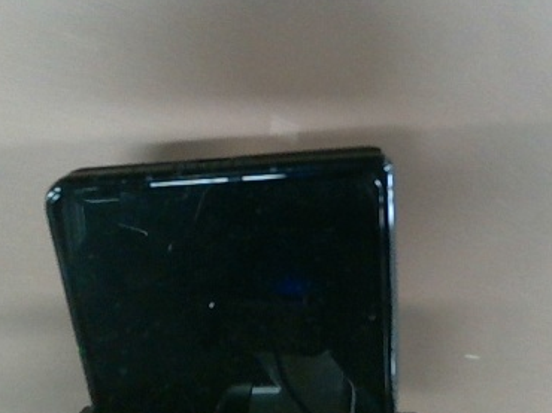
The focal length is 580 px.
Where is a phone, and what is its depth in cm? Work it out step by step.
Location: (229, 281)
Endpoints: (87, 379), (396, 359)
Span in pixels = √((396 - 87)² + (379 - 359)²) = 310 px
Physical span ≈ 7.1 cm
Depth = focal length · physical span / span in pixels = 580 · 7.1 / 310 = 13.3 cm
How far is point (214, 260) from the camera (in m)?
0.122
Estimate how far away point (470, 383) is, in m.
0.191
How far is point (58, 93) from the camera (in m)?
0.153
